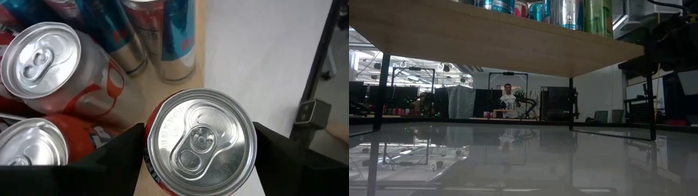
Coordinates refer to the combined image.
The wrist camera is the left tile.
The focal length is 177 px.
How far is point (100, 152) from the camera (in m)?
0.07
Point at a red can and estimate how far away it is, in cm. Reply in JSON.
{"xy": [199, 143], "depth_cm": 8.5}
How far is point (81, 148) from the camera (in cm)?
10.1
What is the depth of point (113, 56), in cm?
18.3
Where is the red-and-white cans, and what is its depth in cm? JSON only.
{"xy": [49, 65], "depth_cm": 10.9}
